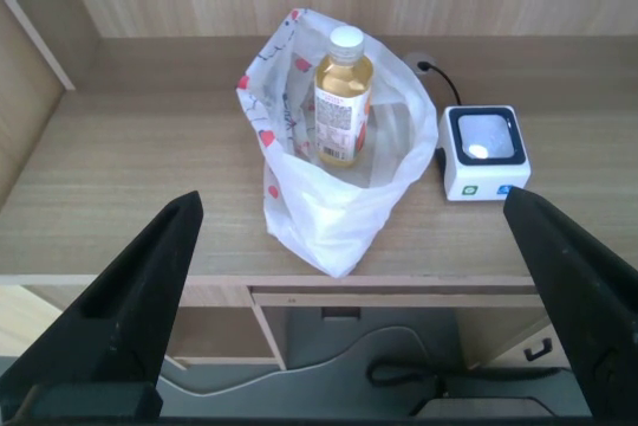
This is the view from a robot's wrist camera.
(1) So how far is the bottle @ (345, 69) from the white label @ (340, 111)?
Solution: Just about 2.0 in.
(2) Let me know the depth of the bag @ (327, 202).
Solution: 14.9 in, roughly.
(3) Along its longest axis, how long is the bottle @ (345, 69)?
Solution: 6.9 in, roughly.
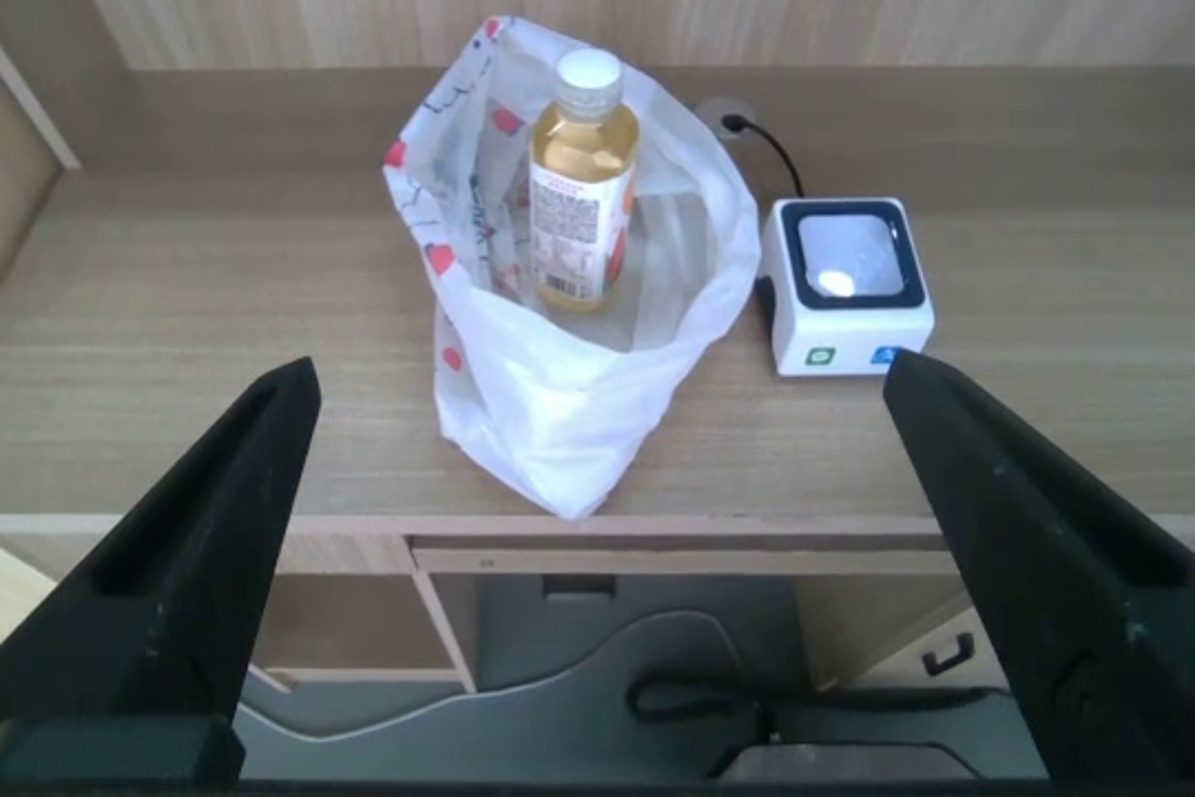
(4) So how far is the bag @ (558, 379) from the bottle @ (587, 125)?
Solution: Just about 6.1 in.
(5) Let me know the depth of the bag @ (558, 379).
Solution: 14.8 in, roughly.
